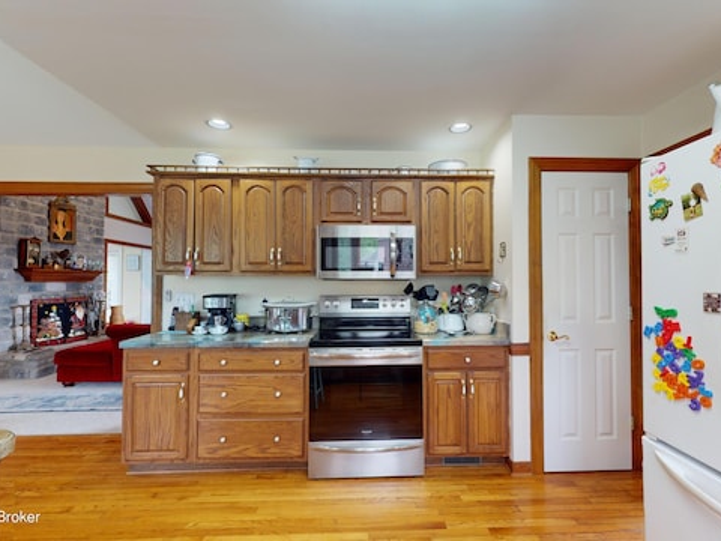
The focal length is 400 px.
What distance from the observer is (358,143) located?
3.24 m

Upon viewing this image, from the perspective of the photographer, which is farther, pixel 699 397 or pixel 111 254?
pixel 111 254

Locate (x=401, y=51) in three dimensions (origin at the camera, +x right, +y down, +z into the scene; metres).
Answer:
(0.21, -1.07, 1.95)

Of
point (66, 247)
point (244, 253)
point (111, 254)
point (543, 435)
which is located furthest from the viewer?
point (111, 254)

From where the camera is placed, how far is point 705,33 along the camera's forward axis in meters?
1.74

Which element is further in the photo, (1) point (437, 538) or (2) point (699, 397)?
(1) point (437, 538)

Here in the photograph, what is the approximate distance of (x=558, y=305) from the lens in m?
2.66

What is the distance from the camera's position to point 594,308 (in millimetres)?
2654

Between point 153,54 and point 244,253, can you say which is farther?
point 244,253

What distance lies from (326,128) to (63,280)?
5.66 meters

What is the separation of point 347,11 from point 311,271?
1824 mm

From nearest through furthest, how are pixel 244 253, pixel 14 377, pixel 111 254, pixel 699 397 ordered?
pixel 699 397 < pixel 244 253 < pixel 14 377 < pixel 111 254

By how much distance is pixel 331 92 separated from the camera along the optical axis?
7.84 feet

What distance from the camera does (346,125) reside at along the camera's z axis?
2875 millimetres

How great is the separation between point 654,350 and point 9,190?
4.46 m

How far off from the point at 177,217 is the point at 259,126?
0.92 meters

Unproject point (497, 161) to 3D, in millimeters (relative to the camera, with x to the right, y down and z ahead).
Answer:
(1046, -824, 2982)

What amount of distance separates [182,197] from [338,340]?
1.62 m

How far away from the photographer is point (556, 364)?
2.65 metres

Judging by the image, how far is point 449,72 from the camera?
84.3 inches

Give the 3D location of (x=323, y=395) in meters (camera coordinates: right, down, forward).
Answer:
(-0.24, 0.83, 2.67)

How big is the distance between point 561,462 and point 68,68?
376 cm

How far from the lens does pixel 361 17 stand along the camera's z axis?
1691mm
